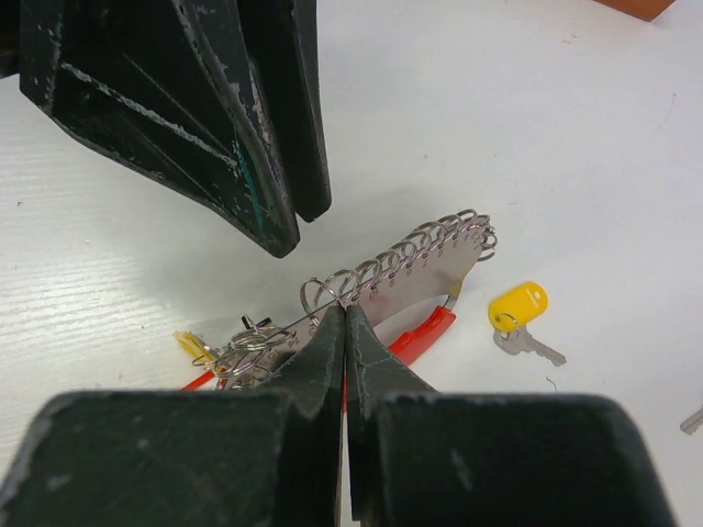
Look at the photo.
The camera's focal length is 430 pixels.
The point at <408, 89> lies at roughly 30 centimeters from the camera.
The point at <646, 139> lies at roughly 36 centimeters from the camera.
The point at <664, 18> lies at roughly 43 centimeters from the camera.
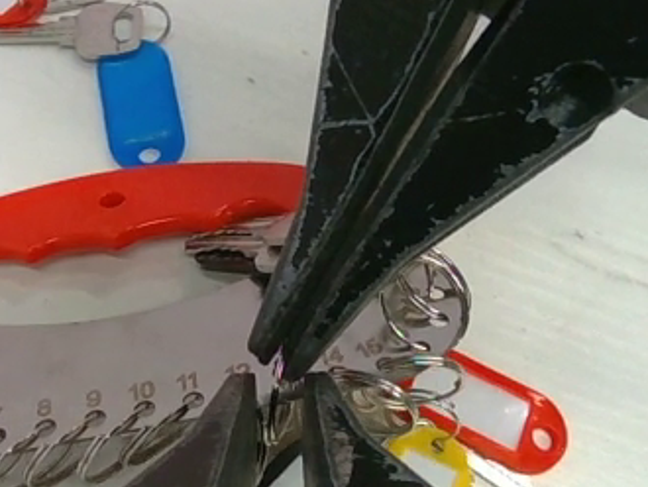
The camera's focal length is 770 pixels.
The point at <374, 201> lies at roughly 12 centimeters from the camera.
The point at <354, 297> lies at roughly 13 centimeters from the camera.
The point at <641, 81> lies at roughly 9 centimeters from the camera.
